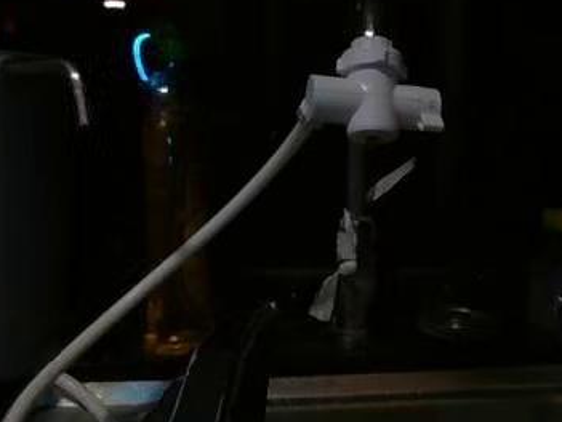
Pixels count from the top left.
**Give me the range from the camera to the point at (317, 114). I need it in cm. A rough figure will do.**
38

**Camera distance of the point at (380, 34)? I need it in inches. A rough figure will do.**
15

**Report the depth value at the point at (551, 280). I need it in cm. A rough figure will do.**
57

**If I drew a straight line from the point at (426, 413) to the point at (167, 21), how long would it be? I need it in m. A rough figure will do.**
0.39

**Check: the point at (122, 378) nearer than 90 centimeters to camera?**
yes

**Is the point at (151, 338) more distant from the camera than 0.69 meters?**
no

